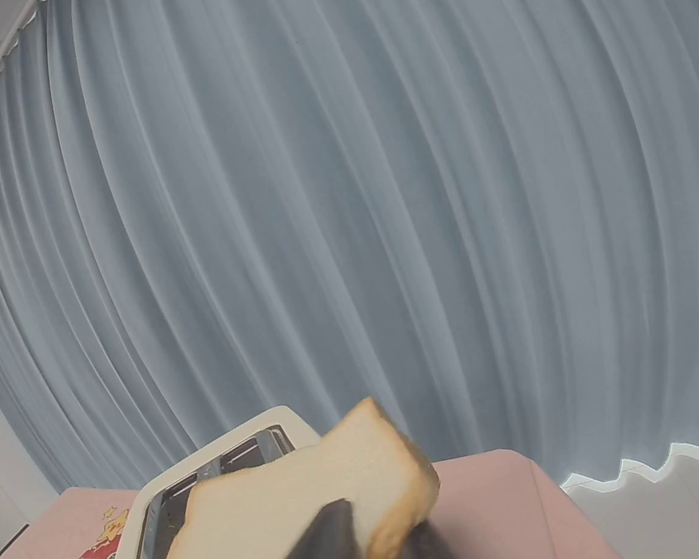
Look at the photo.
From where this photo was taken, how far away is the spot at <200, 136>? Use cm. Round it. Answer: 79
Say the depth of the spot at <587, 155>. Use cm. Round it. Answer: 58
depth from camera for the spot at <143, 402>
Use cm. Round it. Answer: 111
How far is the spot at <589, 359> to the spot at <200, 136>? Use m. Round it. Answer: 1.18
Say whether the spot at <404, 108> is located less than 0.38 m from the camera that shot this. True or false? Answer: false
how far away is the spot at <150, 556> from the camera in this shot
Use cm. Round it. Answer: 9
